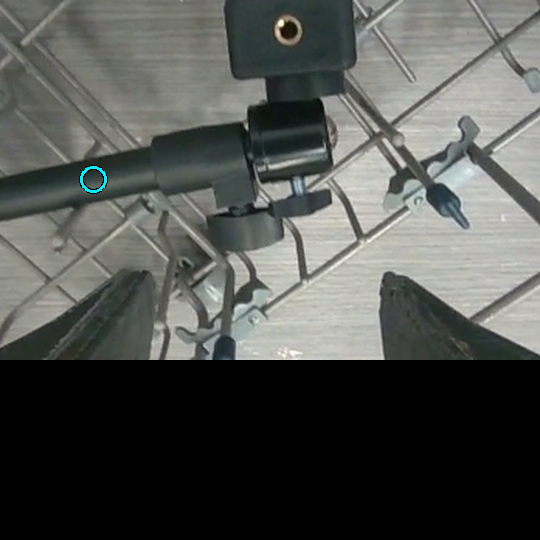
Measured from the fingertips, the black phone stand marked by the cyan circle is 9.1 cm away.
